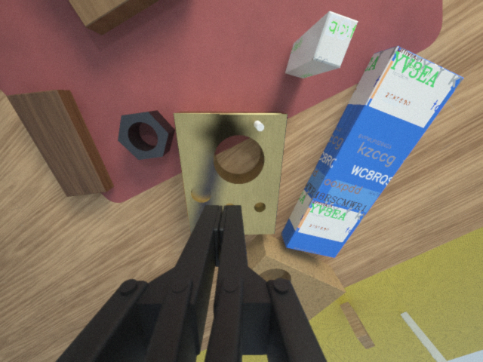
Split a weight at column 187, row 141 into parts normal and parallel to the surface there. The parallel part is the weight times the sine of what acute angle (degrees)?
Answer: 0°
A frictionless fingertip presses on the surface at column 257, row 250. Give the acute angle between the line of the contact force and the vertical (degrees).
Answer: 90°
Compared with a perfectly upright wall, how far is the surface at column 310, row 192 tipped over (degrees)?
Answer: 0°
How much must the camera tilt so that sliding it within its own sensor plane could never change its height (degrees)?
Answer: 25°
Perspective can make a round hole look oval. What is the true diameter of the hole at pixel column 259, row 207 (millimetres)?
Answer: 12 millimetres
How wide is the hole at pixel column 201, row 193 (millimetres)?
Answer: 20 millimetres
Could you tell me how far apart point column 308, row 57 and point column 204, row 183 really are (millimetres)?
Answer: 125 millimetres
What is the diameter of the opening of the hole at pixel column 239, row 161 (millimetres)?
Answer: 46 millimetres
